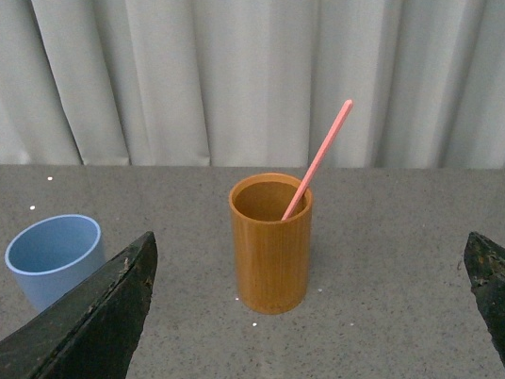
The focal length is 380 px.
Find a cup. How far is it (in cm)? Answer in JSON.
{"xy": [270, 244], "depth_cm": 34.8}
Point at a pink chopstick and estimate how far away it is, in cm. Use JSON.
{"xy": [340, 119], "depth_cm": 35.8}
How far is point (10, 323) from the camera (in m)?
0.393
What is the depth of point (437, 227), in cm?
52.0
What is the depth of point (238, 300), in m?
0.418
